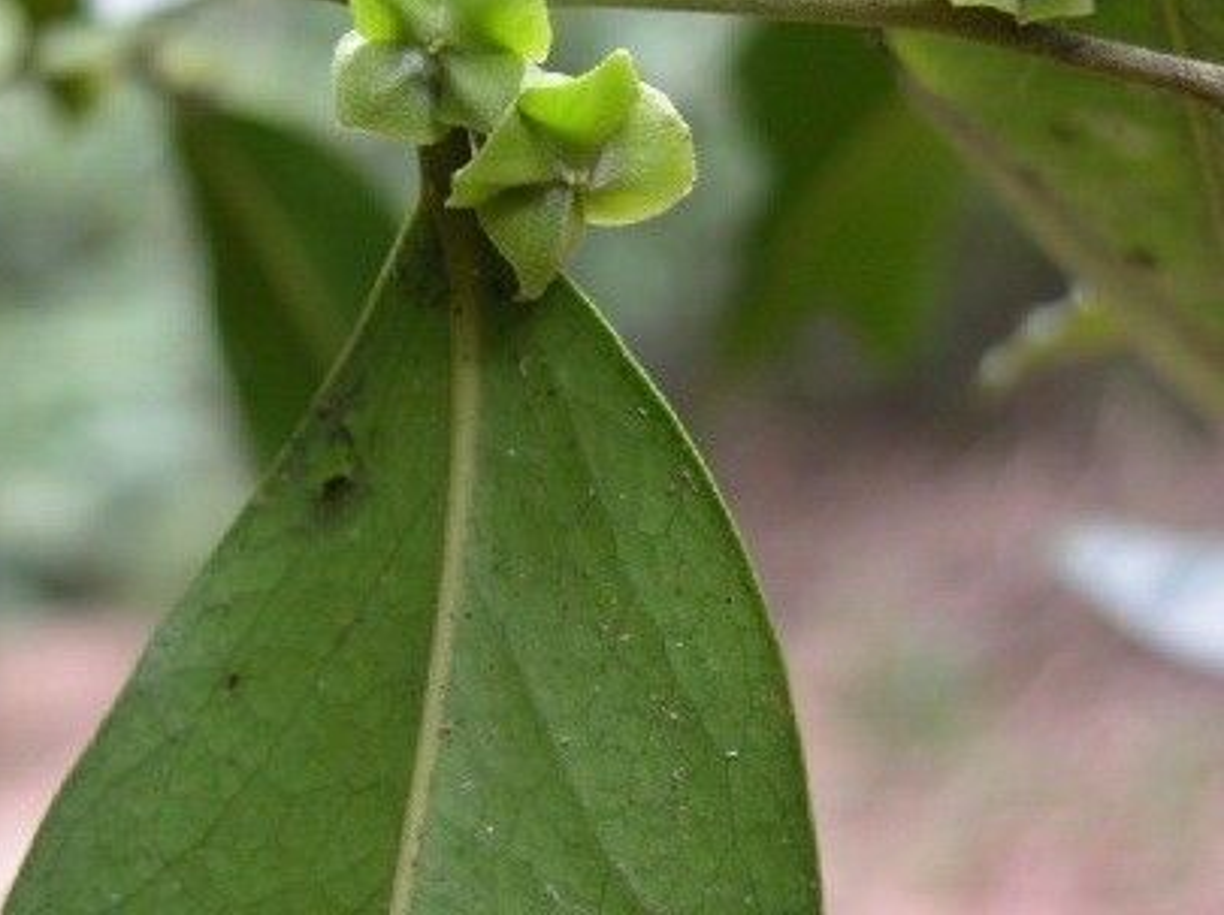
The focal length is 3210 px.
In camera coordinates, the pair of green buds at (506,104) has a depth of 12.3 centimeters.
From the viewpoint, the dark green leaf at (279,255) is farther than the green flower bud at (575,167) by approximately 10.7 centimeters.
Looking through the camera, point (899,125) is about 24.1 centimeters away.
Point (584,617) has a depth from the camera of 13.2 centimeters.
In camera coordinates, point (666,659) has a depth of 13.2 centimeters.
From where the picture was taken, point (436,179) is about 12.9 centimeters away.
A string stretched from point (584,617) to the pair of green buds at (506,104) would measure 2.3 centimeters.
